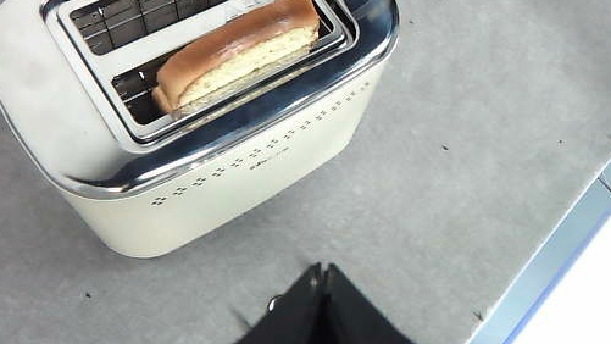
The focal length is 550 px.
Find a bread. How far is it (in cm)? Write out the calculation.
Pixel: (273, 34)
Edge pixels: (152, 96), (316, 12)
Span in pixels = √((316 - 152)² + (96 - 12)²) = 184 px
Physical span ≈ 11.2 cm
Depth = focal length × physical span / span in pixels = 550 × 11.2 / 184 = 33.5 cm
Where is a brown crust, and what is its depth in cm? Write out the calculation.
Pixel: (287, 14)
Edge pixels: (154, 91), (312, 1)
Span in pixels = √((312 - 154)² + (91 - 1)²) = 182 px
Physical span ≈ 11.2 cm
Depth = focal length × physical span / span in pixels = 550 × 11.2 / 182 = 33.8 cm
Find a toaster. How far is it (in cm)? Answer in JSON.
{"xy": [76, 46], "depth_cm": 32.9}
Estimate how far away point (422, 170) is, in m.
0.540
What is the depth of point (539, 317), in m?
0.509
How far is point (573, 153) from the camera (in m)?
0.575
